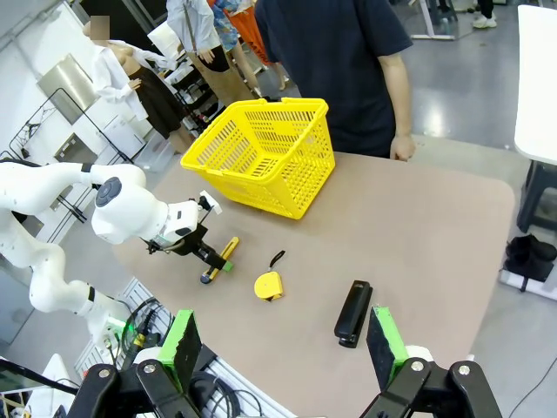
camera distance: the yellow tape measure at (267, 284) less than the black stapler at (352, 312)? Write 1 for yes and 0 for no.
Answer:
0
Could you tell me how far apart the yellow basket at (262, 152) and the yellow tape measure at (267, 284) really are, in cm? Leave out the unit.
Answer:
46.0
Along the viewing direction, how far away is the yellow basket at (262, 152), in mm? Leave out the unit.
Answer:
965
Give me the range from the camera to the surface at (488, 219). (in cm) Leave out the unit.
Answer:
53.1
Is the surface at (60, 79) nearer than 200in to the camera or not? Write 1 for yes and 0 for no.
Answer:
1
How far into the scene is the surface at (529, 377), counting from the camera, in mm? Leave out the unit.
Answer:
890
